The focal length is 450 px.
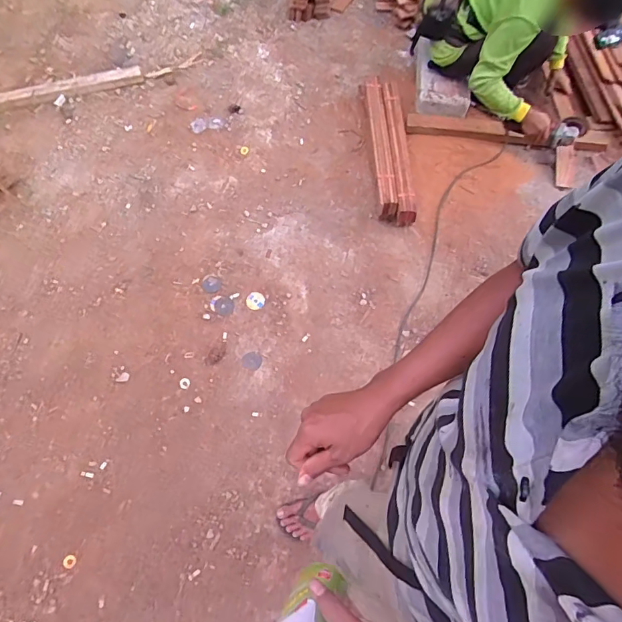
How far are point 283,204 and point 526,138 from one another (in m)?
1.07

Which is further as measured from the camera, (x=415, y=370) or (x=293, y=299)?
(x=293, y=299)

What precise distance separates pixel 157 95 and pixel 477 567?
222.4 centimetres

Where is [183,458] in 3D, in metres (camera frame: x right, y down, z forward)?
(-0.402, 0.465, 1.430)

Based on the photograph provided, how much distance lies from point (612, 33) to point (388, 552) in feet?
5.85

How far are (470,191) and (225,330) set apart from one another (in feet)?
3.73

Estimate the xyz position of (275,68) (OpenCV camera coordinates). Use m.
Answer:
(-0.167, -1.131, 2.114)

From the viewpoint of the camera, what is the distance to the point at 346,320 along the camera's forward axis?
1.61 meters

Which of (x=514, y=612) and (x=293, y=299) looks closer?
(x=514, y=612)

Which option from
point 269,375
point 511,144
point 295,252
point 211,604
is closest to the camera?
point 211,604

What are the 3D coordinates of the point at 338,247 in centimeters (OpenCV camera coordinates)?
(10.6, -24.2, 173.5)

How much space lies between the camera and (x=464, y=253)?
1713mm

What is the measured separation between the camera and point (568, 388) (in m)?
0.23

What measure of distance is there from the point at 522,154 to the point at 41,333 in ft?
6.69

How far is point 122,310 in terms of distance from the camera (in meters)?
1.60

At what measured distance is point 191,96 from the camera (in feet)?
6.74

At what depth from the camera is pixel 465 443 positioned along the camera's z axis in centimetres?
31.6

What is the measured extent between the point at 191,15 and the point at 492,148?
5.316ft

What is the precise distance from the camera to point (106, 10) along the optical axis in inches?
89.84

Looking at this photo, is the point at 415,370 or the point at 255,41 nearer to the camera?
the point at 415,370

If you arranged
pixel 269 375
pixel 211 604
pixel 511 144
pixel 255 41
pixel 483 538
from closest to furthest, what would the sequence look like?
pixel 483 538, pixel 211 604, pixel 269 375, pixel 511 144, pixel 255 41

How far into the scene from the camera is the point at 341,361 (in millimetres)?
1551

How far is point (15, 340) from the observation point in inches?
62.34
